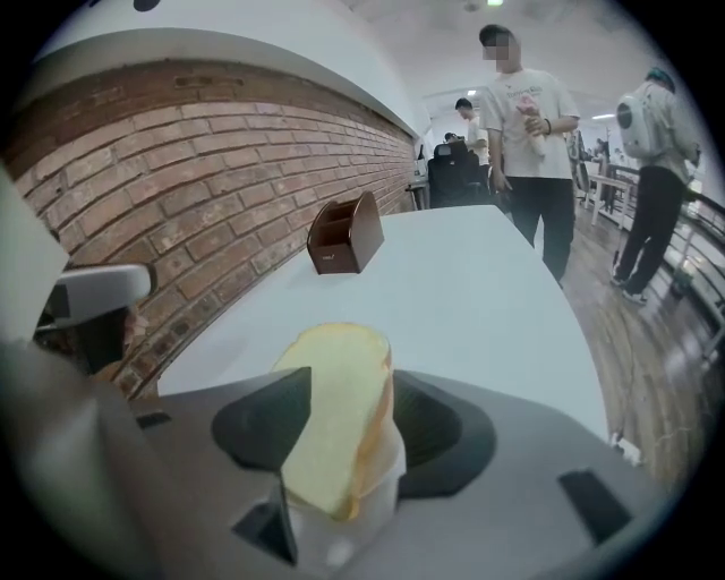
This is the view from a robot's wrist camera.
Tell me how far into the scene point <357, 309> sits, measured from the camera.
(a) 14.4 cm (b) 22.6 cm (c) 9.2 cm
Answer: b
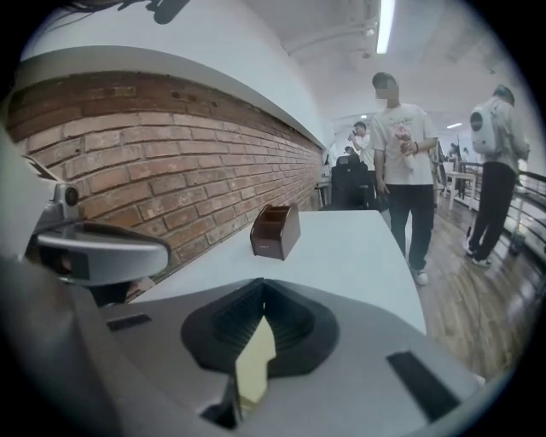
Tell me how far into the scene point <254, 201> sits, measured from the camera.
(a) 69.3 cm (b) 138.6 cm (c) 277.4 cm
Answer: a
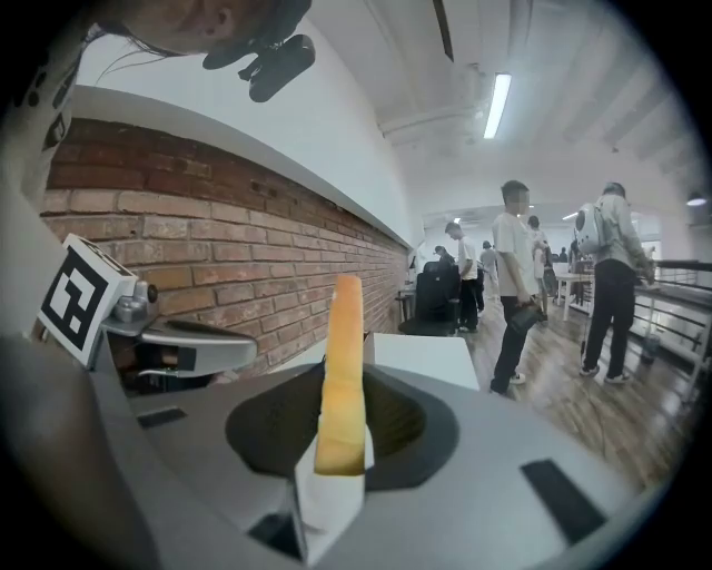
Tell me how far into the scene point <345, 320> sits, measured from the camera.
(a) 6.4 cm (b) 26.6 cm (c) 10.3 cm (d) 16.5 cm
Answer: c
